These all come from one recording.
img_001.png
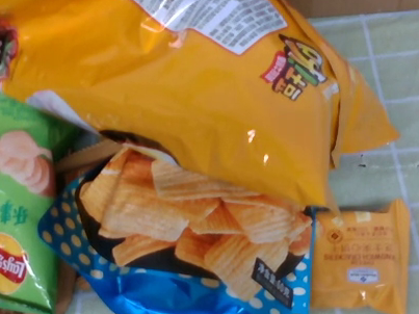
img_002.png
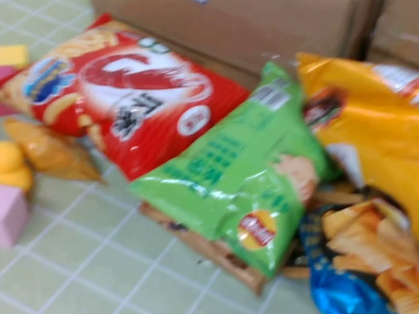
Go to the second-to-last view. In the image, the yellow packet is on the right.
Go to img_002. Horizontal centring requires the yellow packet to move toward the right.
